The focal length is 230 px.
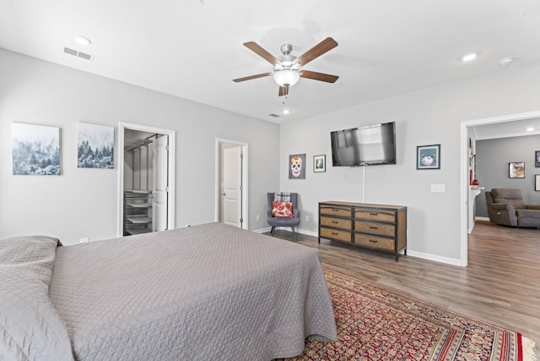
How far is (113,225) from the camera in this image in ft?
10.8

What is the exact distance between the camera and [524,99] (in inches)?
113

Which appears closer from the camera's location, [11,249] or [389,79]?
[11,249]

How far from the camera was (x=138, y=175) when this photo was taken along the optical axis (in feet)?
17.6

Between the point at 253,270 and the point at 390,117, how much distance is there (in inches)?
148

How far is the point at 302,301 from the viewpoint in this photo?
61.6 inches

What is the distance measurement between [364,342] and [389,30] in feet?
8.93

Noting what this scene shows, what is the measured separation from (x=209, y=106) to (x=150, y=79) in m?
1.24

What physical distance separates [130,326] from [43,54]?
333 cm

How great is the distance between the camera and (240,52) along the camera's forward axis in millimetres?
2555

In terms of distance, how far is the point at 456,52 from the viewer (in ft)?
8.45

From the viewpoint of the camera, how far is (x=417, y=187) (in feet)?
12.2

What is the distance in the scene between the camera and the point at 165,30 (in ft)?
7.22

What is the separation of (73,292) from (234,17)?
2267 millimetres

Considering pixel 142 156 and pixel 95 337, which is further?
pixel 142 156

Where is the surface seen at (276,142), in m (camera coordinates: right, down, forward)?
(0.16, -0.94, 5.71)

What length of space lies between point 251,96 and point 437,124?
2.95 meters

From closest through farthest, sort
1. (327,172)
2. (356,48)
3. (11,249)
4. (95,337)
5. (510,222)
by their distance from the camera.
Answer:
(95,337), (11,249), (356,48), (327,172), (510,222)

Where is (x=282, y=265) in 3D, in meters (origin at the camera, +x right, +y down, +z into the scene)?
(0.08, 0.56, 1.51)

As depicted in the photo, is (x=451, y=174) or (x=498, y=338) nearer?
(x=498, y=338)

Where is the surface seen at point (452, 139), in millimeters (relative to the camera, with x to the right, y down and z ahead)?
(2673, -605, 3367)

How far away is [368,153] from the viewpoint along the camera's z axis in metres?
4.05

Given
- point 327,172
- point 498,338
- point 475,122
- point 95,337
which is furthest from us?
point 327,172
